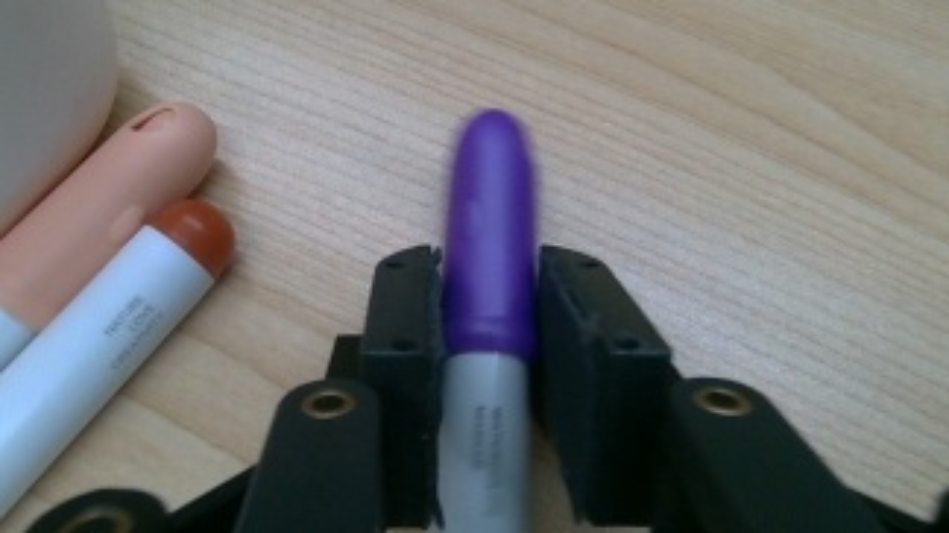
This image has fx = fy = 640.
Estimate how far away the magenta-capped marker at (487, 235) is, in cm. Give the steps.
Actual size ≈ 1.3 cm
Opposite edges: (449, 235), (534, 235)
Apparent size = 534 − 449 = 85 px
Depth = focal length × actual size ÷ apparent size = 640 × 1.3 ÷ 85 = 9.8 cm
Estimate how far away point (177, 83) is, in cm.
13.7
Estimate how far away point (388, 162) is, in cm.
12.8
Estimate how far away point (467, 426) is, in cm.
8.0
